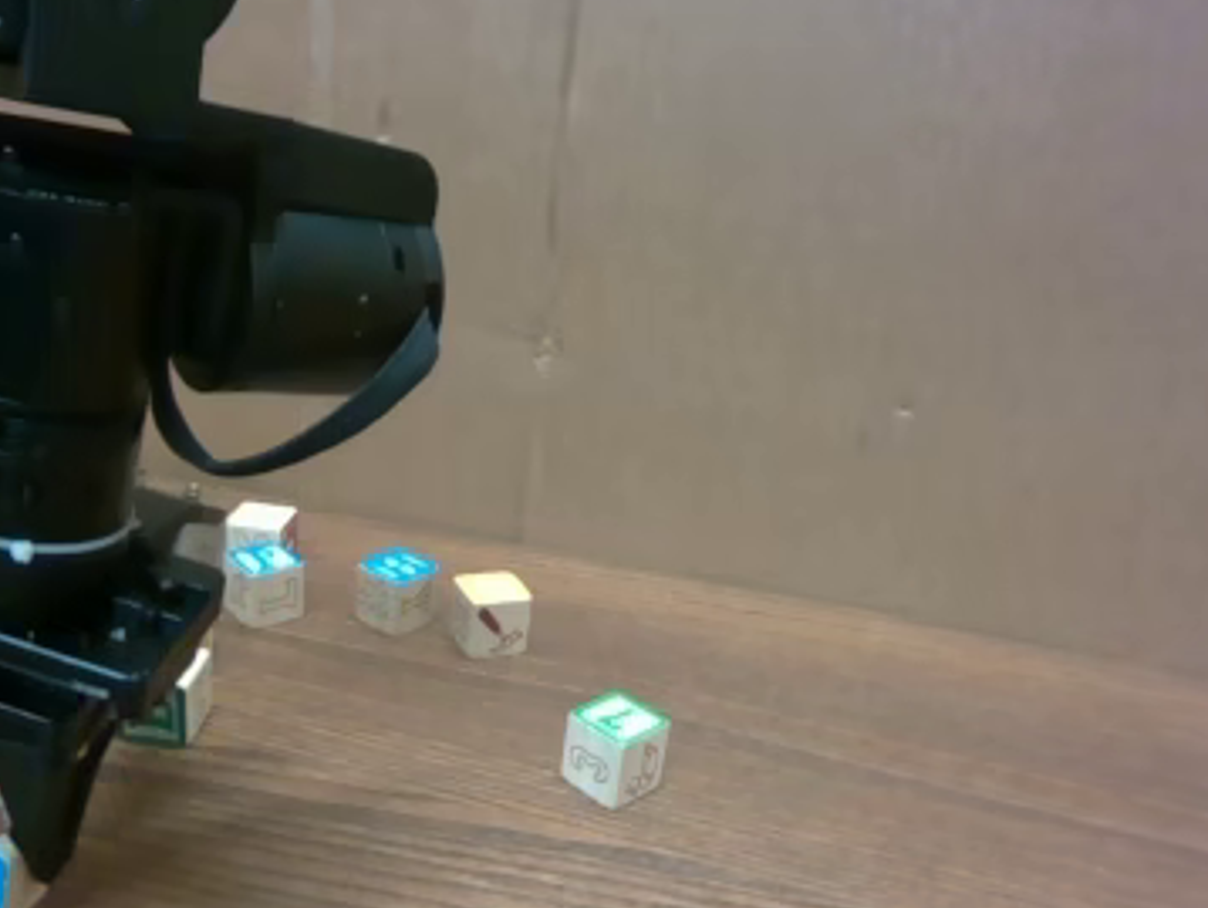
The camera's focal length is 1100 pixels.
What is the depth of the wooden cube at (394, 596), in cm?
55.0
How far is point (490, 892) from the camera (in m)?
0.379
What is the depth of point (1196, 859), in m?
0.422
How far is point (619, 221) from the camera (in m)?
0.571
